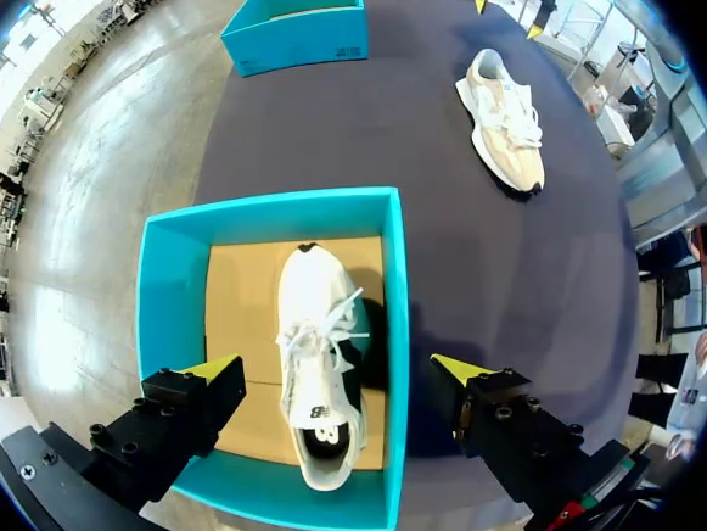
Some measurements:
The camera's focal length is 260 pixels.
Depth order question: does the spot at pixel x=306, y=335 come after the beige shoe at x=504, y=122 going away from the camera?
no
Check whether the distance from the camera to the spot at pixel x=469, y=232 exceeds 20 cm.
yes
